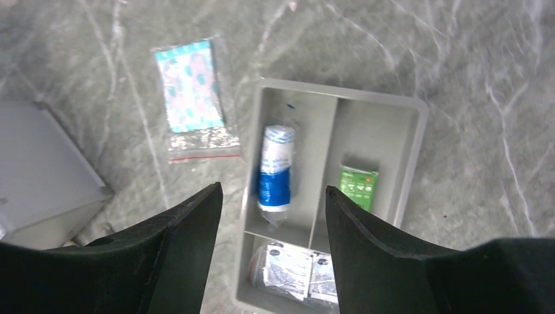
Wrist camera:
(1) How much is the distance from the spot at pixel (19, 204) to the spot at pixel (342, 264)? [metres] No need to be exact. Digits only.
Solution: 0.33
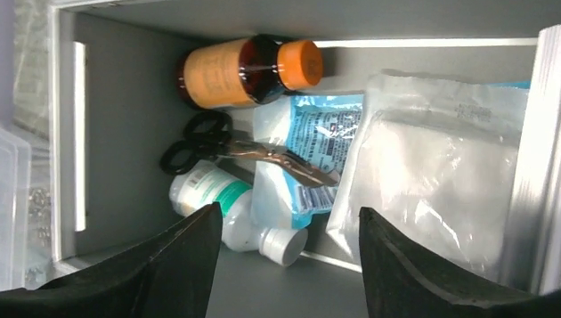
(2) How much is the distance from the spot at pixel (197, 56) to the spot at pixel (533, 232)? [metres] No need to be exact. Digits only.
Solution: 0.22
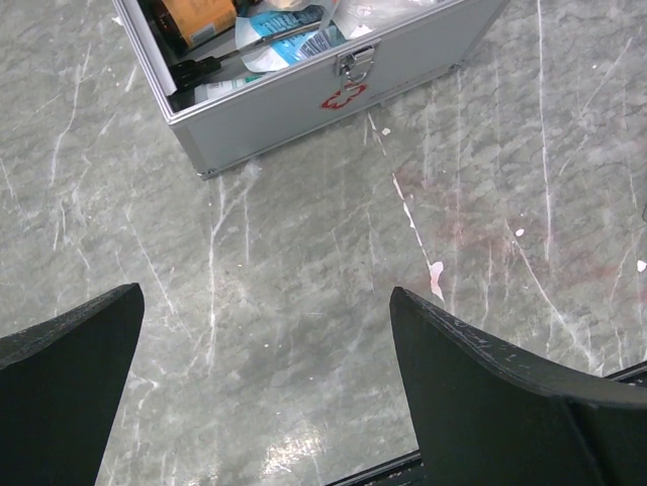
(3) How much is the distance from the spot at pixel (103, 99) to the spot at pixel (254, 396)? [metres] No need to be exact. Digits only.
Solution: 0.28
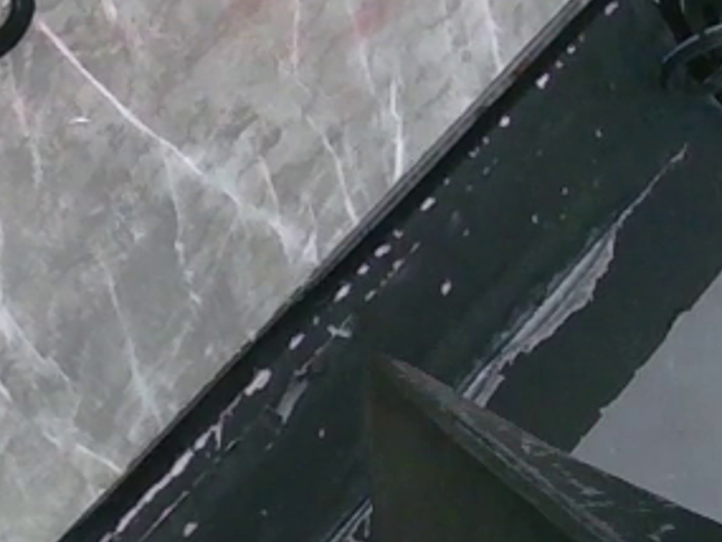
(4) How much is the distance from the spot at pixel (647, 226) to the spot at pixel (310, 295)? [metres] No need to be exact. Digits only.
Solution: 0.14
